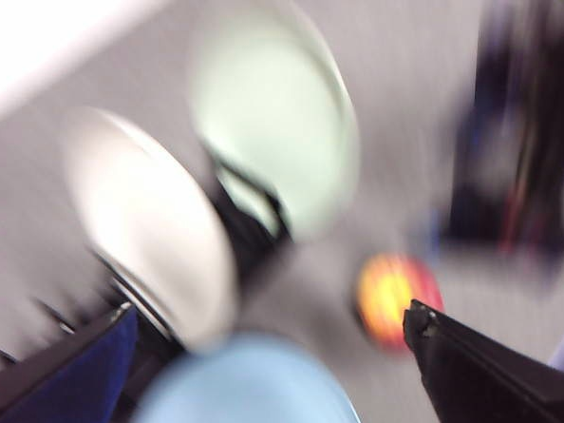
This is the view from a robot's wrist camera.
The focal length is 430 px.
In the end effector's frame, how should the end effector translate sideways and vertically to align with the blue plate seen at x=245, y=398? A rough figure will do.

2 cm left, 22 cm down

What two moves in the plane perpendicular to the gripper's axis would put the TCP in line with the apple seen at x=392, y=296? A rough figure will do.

10 cm right, 11 cm down

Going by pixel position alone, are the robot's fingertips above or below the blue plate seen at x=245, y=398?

above

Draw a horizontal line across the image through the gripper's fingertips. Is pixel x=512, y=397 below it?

yes

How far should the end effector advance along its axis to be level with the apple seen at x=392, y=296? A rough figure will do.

21 cm

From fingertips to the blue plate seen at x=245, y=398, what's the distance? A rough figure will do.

30 cm

